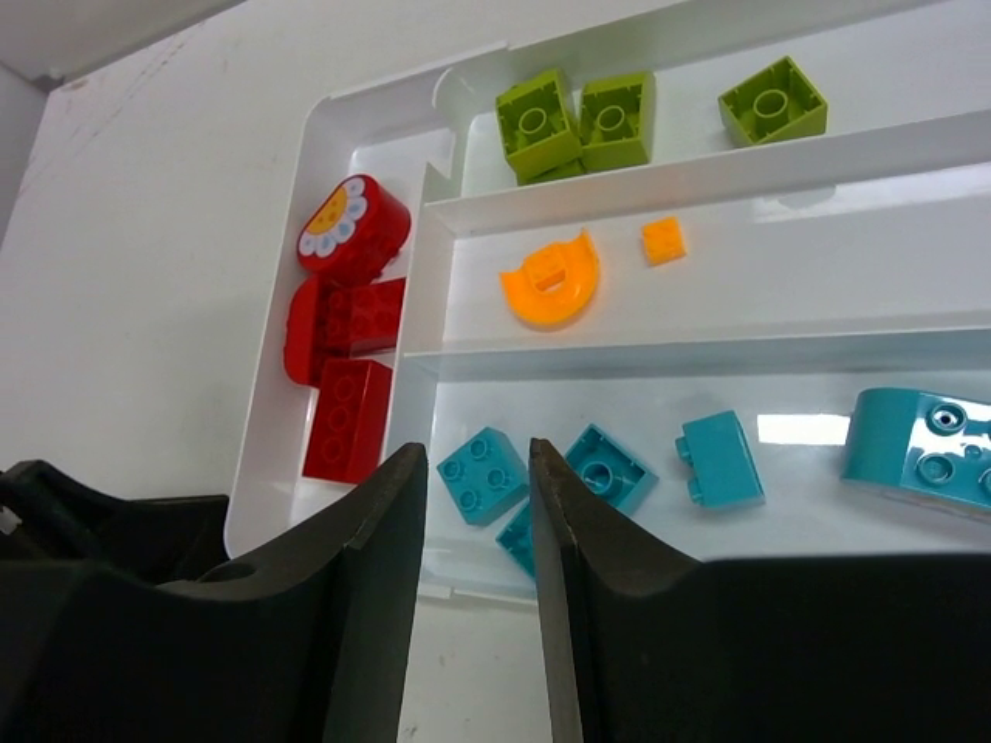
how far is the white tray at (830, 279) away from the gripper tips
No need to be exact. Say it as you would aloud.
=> seven inches
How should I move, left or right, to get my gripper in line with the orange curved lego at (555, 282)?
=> right
